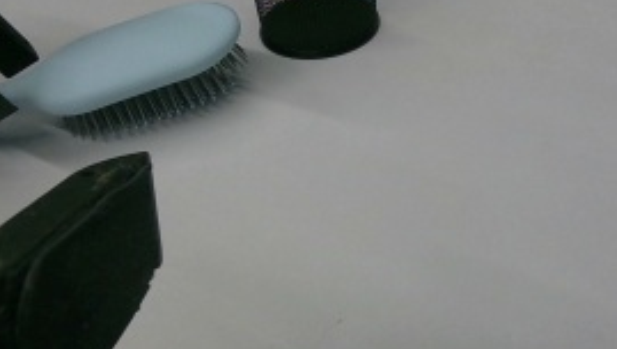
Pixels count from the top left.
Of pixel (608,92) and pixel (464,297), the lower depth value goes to pixel (464,297).
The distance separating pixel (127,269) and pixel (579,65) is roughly 10.9 inches.
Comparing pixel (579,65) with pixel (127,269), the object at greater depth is pixel (579,65).
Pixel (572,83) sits 10.3 inches from the camera.
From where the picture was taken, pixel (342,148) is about 9.9 inches away.
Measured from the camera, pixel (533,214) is 8.1 inches away.
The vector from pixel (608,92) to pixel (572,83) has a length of 0.8 inches.
